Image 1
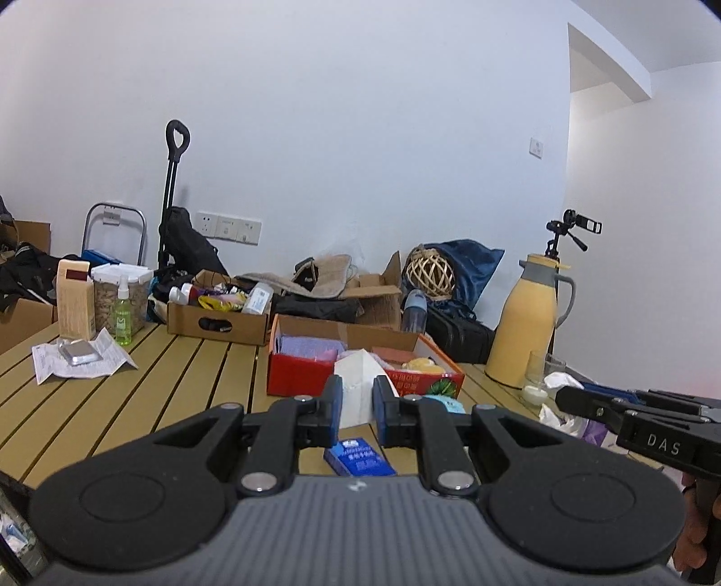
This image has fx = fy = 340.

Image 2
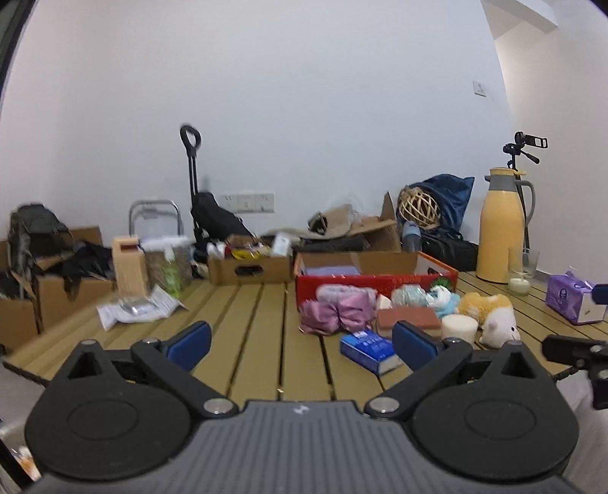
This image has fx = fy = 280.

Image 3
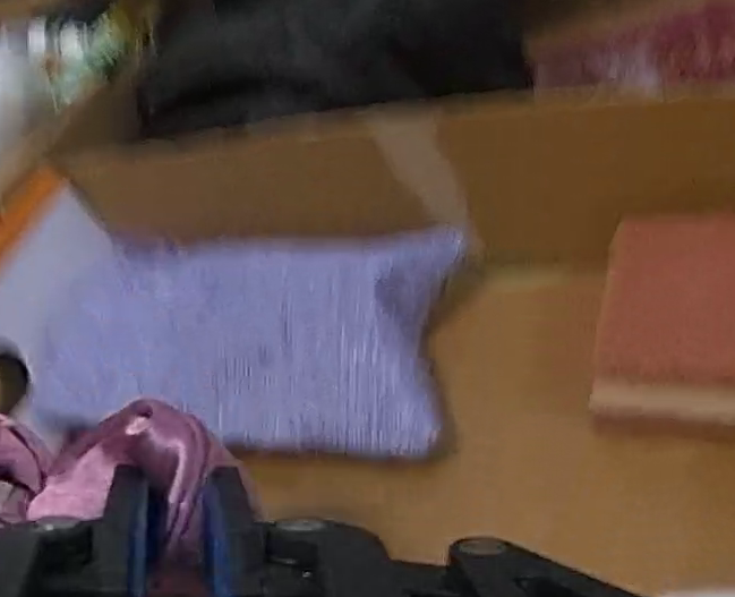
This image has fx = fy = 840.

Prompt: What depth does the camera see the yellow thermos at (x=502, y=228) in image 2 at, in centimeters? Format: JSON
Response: {"answer_cm": 60.6}

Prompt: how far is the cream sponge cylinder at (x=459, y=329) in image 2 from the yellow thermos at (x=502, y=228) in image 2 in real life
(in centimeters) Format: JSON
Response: {"answer_cm": 41.5}

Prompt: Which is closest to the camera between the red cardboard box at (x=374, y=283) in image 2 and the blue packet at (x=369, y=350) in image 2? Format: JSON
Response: {"answer": "blue packet"}

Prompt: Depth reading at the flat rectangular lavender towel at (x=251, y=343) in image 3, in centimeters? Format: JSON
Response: {"answer_cm": 26.5}

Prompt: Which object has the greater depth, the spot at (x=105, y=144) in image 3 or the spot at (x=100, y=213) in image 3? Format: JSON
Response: {"answer": "spot at (x=105, y=144) in image 3"}

